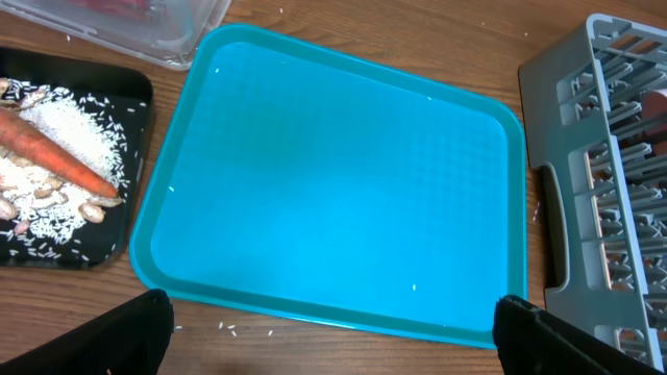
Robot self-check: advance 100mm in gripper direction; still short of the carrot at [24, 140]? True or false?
True

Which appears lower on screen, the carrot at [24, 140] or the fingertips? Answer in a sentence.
The fingertips are lower in the picture.

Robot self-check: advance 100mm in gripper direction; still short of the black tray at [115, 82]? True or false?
True

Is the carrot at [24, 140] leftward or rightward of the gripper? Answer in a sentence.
To bring the tool in line with the carrot at [24, 140], nudge it left.

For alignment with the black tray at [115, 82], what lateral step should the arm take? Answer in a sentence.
Relative to the jaws, the side-to-side position of the black tray at [115, 82] is 214mm to the left.

